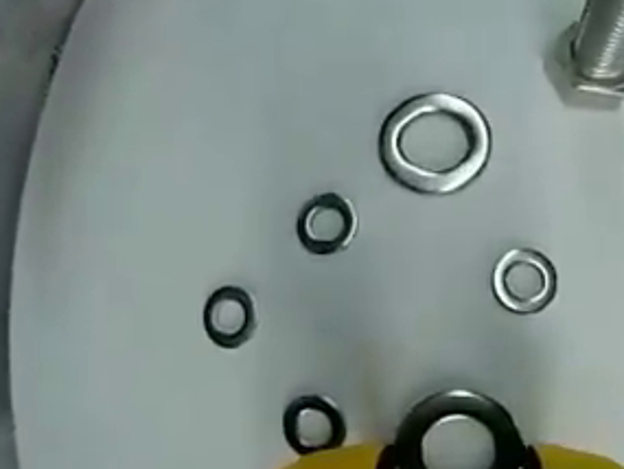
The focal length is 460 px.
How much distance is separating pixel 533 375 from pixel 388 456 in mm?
49

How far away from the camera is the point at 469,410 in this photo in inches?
4.50

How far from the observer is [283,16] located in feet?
0.56

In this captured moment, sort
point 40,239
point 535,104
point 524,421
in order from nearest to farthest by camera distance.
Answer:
1. point 524,421
2. point 535,104
3. point 40,239

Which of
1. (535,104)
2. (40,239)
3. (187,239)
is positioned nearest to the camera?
(535,104)

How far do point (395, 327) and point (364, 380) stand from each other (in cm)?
1.7

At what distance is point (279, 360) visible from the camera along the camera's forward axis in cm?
13.5

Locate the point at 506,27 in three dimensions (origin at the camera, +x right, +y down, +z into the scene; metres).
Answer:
(0.065, -0.075, 0.143)

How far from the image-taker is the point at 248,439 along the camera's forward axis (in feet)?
0.43

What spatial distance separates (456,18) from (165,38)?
12.4cm

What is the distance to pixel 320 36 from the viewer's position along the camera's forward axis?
0.16 metres

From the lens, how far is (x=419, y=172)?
137mm

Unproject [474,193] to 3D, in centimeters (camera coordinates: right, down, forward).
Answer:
(4.7, -1.2, 13.1)

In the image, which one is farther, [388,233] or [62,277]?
[62,277]

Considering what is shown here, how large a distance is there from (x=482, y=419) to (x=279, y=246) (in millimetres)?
79

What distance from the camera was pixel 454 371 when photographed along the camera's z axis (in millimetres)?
119

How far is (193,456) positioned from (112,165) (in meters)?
0.11

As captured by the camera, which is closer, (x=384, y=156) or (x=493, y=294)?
(x=493, y=294)

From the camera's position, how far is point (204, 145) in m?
0.16

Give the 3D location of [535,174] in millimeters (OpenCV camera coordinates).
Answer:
(66, -19, 127)

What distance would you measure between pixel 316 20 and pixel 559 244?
12.0 cm

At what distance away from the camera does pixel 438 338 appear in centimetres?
12.3

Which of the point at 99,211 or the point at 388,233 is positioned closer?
the point at 388,233
